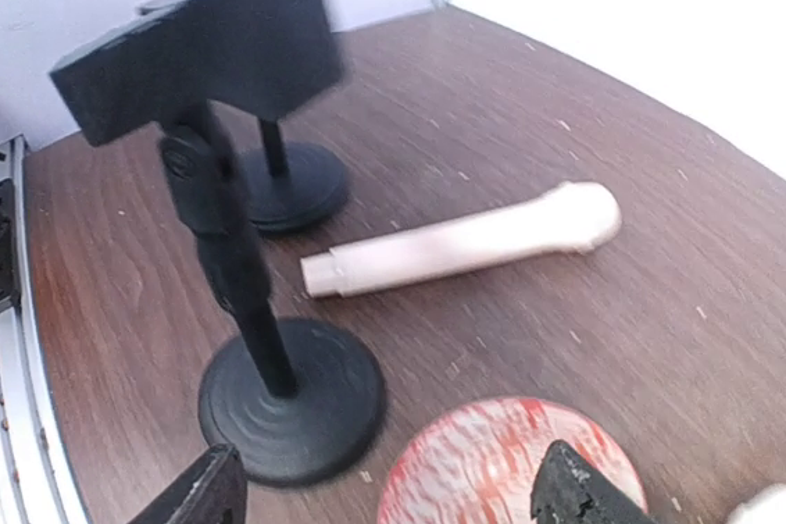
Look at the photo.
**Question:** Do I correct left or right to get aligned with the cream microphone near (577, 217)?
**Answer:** right

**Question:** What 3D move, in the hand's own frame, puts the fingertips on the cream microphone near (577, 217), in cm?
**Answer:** 13.6cm to the right, then 3.9cm down, then 22.6cm forward

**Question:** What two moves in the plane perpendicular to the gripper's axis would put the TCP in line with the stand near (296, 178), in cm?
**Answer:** 7.3cm to the left, then 3.7cm down

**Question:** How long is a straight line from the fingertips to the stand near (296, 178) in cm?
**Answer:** 31.2cm

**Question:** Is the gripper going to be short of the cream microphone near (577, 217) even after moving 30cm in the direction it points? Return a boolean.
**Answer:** false

